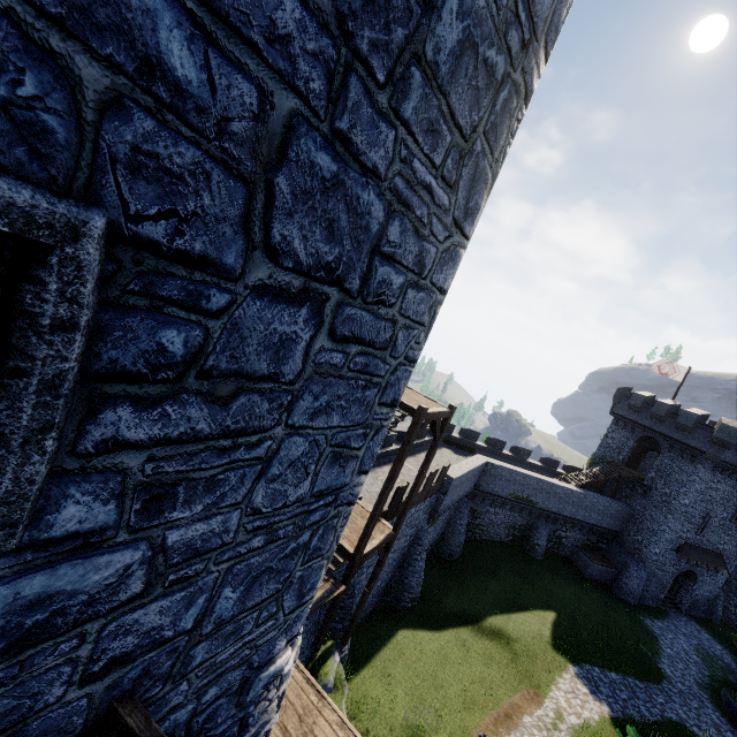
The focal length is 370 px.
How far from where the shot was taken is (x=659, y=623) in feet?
98.5

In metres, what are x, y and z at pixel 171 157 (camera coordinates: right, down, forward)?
(-0.86, -0.92, 1.60)

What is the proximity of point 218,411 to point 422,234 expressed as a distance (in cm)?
233

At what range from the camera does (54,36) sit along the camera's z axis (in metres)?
1.21

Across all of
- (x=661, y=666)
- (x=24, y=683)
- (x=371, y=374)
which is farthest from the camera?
(x=661, y=666)

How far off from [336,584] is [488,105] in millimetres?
13520

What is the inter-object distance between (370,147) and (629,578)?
1660 inches

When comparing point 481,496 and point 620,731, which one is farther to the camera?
point 481,496

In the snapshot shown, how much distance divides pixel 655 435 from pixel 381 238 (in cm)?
4248

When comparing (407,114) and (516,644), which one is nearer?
(407,114)

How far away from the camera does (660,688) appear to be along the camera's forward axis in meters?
22.4

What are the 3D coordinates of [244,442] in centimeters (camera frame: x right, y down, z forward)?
(-90, 54, 269)

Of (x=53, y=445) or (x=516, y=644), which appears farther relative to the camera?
(x=516, y=644)

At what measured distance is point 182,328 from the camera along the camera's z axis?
1962mm

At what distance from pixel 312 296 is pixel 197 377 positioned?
94 cm

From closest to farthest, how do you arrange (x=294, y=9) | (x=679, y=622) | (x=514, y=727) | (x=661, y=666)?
1. (x=294, y=9)
2. (x=514, y=727)
3. (x=661, y=666)
4. (x=679, y=622)

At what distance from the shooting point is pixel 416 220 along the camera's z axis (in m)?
3.22

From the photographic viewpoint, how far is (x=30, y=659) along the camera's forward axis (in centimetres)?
207

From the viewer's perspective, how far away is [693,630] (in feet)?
103

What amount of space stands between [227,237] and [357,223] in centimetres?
104

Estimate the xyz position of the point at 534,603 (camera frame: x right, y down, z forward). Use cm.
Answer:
(1190, 1685, 2636)

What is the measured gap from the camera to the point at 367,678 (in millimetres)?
17656

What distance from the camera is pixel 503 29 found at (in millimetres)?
3066
